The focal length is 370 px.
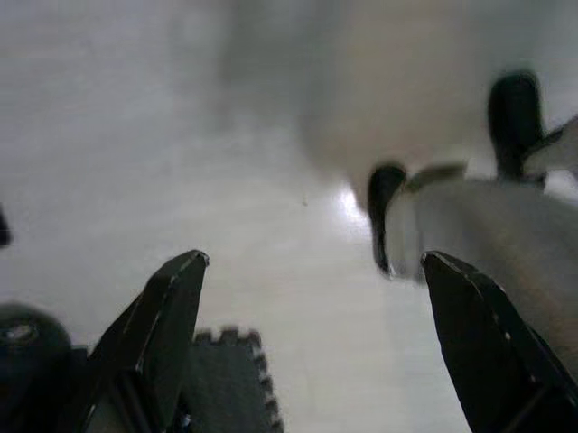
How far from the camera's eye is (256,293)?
650 millimetres

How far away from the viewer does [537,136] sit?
1.698ft

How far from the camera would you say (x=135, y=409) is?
70 mm

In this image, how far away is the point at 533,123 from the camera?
0.519 meters

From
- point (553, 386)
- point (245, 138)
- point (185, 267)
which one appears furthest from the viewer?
point (245, 138)

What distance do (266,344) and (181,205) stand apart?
29.4cm

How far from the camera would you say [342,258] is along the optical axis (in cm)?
61.3

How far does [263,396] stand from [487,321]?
713mm

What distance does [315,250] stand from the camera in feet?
2.015

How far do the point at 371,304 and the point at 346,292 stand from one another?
0.047 m

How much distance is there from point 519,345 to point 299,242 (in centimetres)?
54.7

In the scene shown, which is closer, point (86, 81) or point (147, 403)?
point (147, 403)

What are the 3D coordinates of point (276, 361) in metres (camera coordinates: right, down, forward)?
(-0.026, 0.271, 0.677)

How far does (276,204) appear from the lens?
608 millimetres

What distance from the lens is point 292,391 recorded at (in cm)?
68.8

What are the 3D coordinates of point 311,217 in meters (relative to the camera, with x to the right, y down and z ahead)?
(0.034, 0.004, 0.606)

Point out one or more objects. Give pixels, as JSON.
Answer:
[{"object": "floor", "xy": [136, 135]}]
